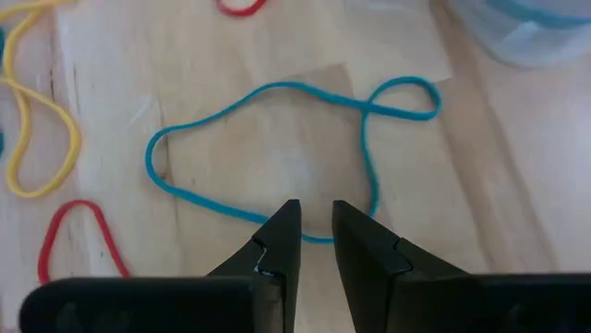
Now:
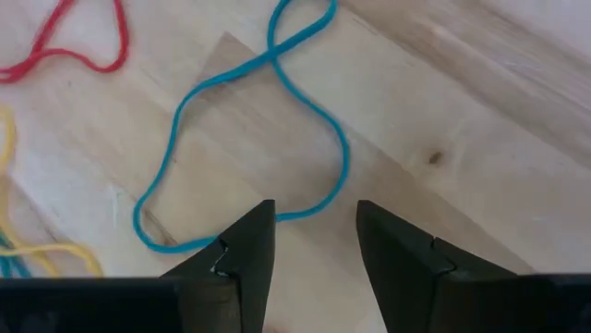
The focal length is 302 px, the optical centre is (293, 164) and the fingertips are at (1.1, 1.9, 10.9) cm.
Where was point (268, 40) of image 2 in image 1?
[371, 96]
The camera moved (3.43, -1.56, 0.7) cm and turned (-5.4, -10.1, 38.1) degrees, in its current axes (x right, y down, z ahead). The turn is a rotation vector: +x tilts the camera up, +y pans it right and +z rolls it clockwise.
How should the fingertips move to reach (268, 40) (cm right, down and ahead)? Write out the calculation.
Same point in image 1: (371, 96)
Lens distortion: small
Without the rotation = (371, 96) rotated by (5.4, 10.1, -38.1) degrees = (356, 9)
Shift in x = 356 - 268 = 88 px
Pixels from centre = 356 - 293 = 63 px
Depth = (focal length · move right - pixels from centre · move ahead) / shift = (302 · 3.43 - 63 · 0.7) / 88 = (1035.86 - 44.1) / 88 = 991.76 / 88 = 11.3 cm
Right of the camera = (x - centre x) · depth / focal length = (268 - 293) · 11.3 / 302 = -0.9 cm
Down from the camera = (y - centre y) · depth / focal length = (40 - 164) · 11.3 / 302 = -4.6 cm
Offset = (right, down, depth) - fingertips = (-0.9, -4.6, 11.3) - (1.1, 1.9, 10.9) = (-2.0, -6.5, 0.4) cm
Between the fingers? no
